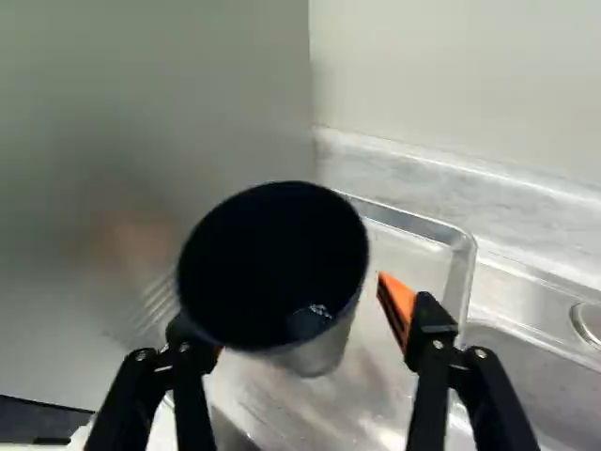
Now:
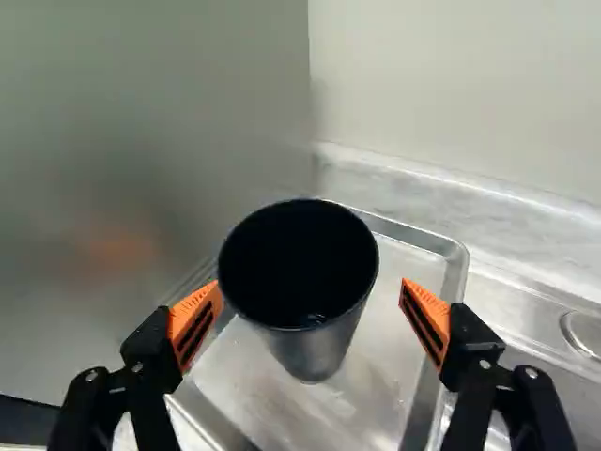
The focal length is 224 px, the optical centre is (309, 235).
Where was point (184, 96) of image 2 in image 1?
[169, 64]
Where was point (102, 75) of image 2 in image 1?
[76, 36]
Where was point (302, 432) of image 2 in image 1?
[302, 428]
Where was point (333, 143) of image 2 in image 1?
[334, 128]
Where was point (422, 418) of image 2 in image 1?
hidden
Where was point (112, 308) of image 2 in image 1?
[96, 298]
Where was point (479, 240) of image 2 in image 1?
[487, 228]
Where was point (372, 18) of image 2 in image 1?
out of view
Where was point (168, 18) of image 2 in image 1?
out of view
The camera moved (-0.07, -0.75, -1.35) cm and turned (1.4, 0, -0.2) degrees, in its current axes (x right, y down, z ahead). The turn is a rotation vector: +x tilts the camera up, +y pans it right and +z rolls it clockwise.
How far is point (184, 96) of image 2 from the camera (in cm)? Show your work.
Same point in image 1: (169, 64)
Lens distortion: small
Without the rotation = (169, 64) rotated by (-1.4, 0, 0.2) degrees = (172, 72)
Parallax in y = 72 - 96 = -24 px
Pixels from centre = 72 - 235 = -163 px
Depth = (focal length * move down - pixels from centre * move ahead) / parallax = (224 * (-0.75) - (-163) * (-1.35)) / (-24) = (-168 - 220.05) / (-24) = -388.05 / (-24) = 16.2 cm
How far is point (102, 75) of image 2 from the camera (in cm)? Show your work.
Same point in image 1: (76, 36)
Lens distortion: too large to triangulate
Depth ~ 11.6 cm
